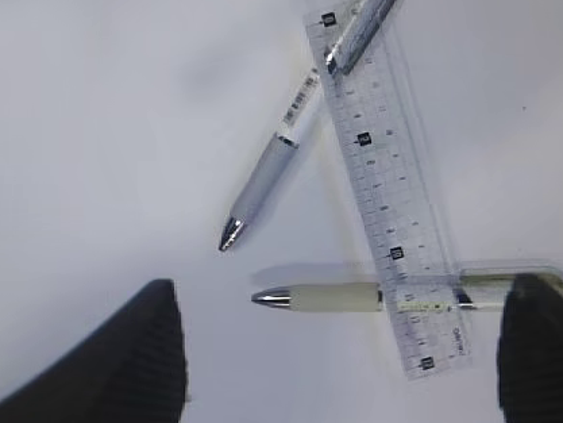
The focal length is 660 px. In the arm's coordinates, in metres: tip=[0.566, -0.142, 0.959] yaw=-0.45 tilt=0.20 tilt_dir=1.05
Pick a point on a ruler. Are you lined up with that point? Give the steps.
Ruler: at (365, 97)
Going straight down, the gripper lands at: (326, 130)
Offset right in the image ≈ 0.016 m
Offset up in the image ≈ 0.015 m
Image right, in the arm's axes = (cos(yaw), sin(yaw)) = (cos(-0.45), sin(-0.45)) = (0.900, -0.435)
Image up, in the arm's axes = (-sin(yaw), cos(yaw)) = (0.435, 0.900)
Move = offset right × image right + offset up × image up = 0.016 × (0.900, -0.435) + 0.015 × (0.435, 0.900) = (0.021, 0.007) m
Goal = tip + move = (0.566, -0.142) + (0.021, 0.007) = (0.587, -0.135) m
Length of the move = √(0.021² + 0.007²) = 0.022 m
Lined up (within 0.02 m)? 0.022 ≥ 0.02, so no
